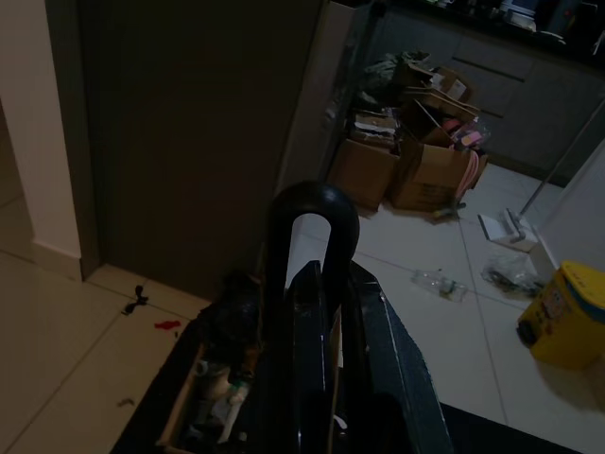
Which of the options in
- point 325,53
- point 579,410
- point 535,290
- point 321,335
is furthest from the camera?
point 535,290

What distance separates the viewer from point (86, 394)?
0.85 meters

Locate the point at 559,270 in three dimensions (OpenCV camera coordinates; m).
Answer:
(0.811, 0.145, 1.233)

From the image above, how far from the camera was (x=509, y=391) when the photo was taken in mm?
1135

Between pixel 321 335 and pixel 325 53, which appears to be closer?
pixel 321 335

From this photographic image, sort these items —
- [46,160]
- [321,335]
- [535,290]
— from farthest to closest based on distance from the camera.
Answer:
[535,290]
[46,160]
[321,335]

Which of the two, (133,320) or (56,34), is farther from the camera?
(133,320)

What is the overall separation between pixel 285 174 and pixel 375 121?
899 mm

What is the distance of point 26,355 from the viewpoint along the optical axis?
0.88 metres

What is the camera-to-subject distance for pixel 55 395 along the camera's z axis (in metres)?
0.83

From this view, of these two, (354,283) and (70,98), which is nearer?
(354,283)

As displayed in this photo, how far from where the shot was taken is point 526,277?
4.881ft

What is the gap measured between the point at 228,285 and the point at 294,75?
479 mm

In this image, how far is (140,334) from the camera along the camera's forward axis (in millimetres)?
982

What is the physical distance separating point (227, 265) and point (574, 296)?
102.3 centimetres

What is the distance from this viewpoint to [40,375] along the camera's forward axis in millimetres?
856

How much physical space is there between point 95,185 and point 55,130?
0.17 meters

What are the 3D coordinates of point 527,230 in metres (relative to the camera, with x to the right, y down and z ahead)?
(1.036, 0.021, 1.805)

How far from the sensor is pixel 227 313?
0.78m

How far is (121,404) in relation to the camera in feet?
2.79

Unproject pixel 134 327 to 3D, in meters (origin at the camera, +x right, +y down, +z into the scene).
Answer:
(-0.443, 0.263, 0.993)

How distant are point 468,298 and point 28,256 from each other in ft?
4.71

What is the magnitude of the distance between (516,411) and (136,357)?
40.74 inches
